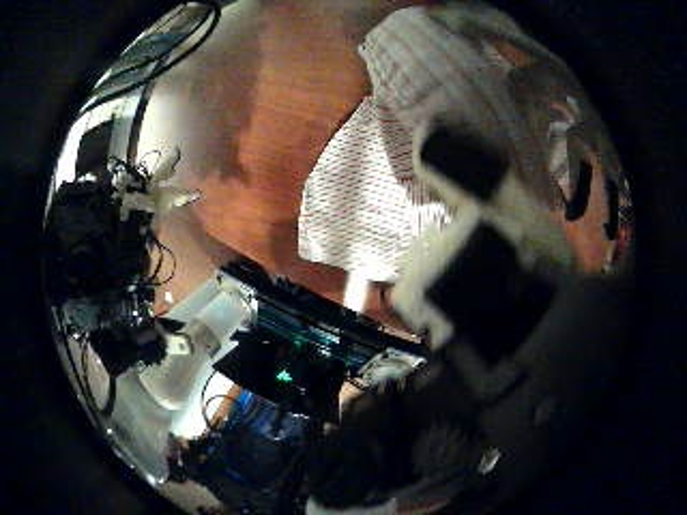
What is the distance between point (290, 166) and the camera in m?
0.167

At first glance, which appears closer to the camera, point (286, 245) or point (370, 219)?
point (370, 219)

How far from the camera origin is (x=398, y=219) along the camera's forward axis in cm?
16.0

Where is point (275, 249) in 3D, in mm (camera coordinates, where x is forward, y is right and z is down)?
(221, -88, -5)

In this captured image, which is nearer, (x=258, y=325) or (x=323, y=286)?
(x=323, y=286)

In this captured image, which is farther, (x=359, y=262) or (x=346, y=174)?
(x=359, y=262)

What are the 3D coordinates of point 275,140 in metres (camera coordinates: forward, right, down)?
(0.157, -0.072, -0.131)

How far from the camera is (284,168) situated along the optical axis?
170mm

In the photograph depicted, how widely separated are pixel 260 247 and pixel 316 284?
9.9cm

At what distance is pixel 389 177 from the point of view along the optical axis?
0.144 metres

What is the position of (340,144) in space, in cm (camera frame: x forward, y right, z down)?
(14.1, 0.2, -10.7)

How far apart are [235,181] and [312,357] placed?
0.473 meters

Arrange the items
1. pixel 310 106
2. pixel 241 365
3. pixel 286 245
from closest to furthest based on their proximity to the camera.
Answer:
pixel 310 106 → pixel 286 245 → pixel 241 365

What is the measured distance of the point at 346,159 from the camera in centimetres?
14.6

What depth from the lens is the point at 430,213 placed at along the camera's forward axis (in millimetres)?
146

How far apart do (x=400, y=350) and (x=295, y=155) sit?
43.0cm

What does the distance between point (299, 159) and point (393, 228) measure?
128 mm

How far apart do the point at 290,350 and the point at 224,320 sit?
22.5 cm

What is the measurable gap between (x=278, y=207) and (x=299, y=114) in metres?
0.112

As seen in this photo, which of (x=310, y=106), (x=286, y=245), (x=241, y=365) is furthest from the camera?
(x=241, y=365)

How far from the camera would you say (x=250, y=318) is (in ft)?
1.267

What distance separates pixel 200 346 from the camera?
0.233m

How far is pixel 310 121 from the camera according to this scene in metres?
0.141
